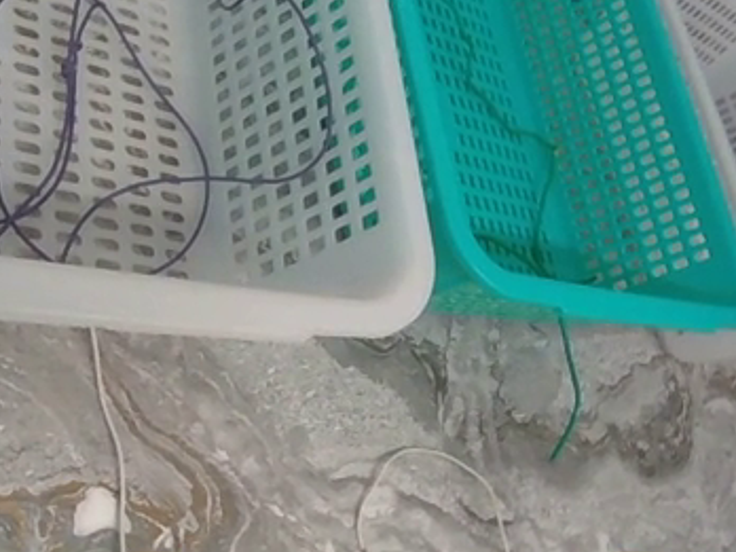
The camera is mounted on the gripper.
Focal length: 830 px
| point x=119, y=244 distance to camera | 34 cm |
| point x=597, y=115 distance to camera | 57 cm |
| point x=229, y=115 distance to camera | 39 cm |
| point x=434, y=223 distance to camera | 34 cm |
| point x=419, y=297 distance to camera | 30 cm |
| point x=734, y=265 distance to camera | 49 cm |
